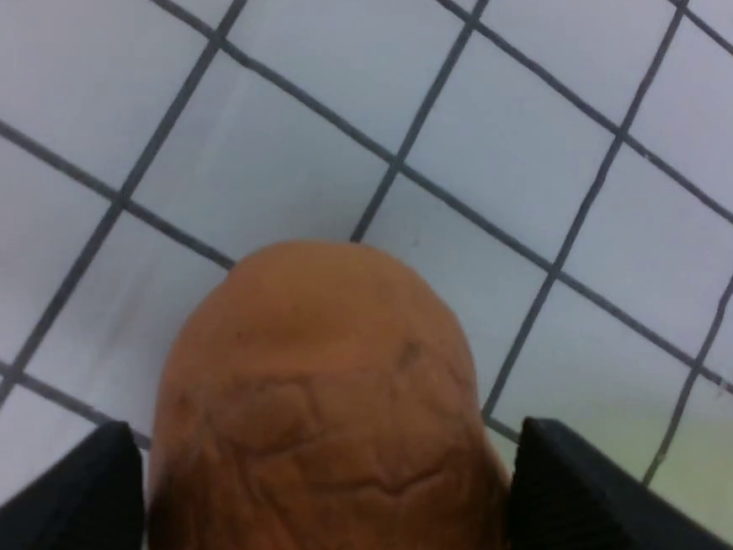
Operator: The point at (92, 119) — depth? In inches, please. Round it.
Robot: 6
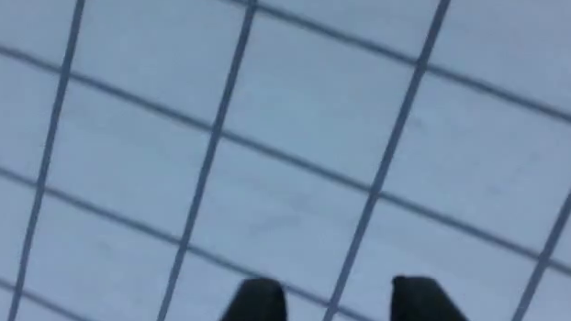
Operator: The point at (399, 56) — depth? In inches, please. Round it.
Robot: 9
